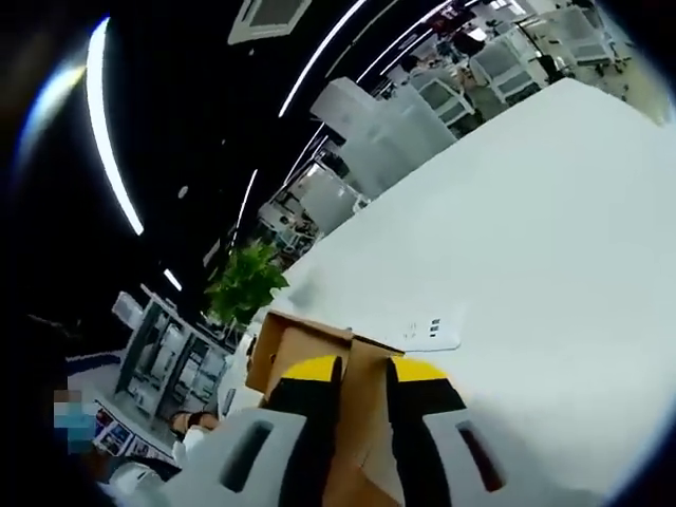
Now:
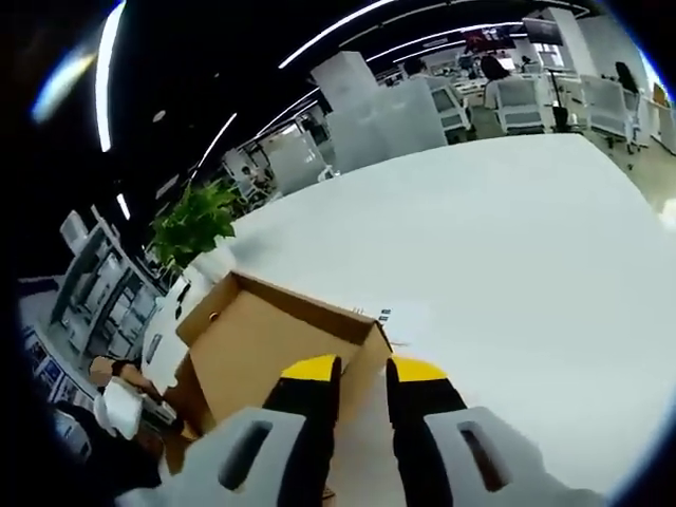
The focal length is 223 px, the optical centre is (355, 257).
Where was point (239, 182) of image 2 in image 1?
[280, 232]
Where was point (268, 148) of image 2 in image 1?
[299, 193]
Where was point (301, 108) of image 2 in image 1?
[316, 146]
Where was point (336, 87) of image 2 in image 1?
[339, 117]
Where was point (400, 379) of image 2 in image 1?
on the gripper
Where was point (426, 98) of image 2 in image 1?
[420, 101]
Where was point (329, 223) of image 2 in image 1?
[368, 253]
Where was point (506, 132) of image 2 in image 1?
[507, 103]
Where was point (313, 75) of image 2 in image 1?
[313, 113]
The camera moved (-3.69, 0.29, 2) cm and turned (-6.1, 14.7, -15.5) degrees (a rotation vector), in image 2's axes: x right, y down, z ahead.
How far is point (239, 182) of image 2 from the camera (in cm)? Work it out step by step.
Match in image 1: (280, 232)
Lens distortion: too large to triangulate
Estimated depth ≈ 423.6 cm
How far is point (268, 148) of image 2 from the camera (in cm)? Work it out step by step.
Match in image 1: (299, 193)
Lens distortion: too large to triangulate
Estimated depth ≈ 425.1 cm
